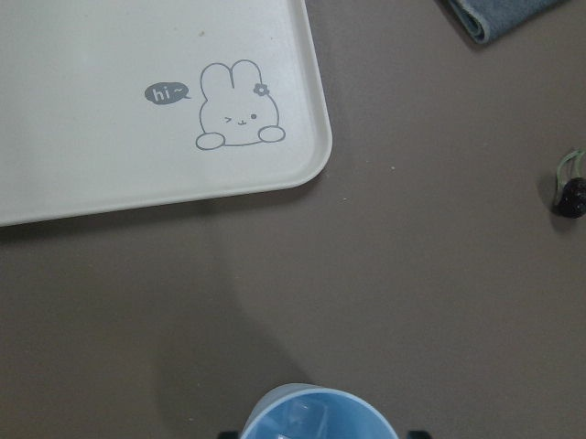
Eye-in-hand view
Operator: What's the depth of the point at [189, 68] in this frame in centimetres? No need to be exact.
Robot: 29 centimetres
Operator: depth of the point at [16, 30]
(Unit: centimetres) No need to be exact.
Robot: 28 centimetres
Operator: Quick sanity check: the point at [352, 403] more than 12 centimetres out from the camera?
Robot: yes
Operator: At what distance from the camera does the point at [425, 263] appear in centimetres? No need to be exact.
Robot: 28 centimetres
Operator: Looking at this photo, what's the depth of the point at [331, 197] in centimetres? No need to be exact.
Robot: 29 centimetres
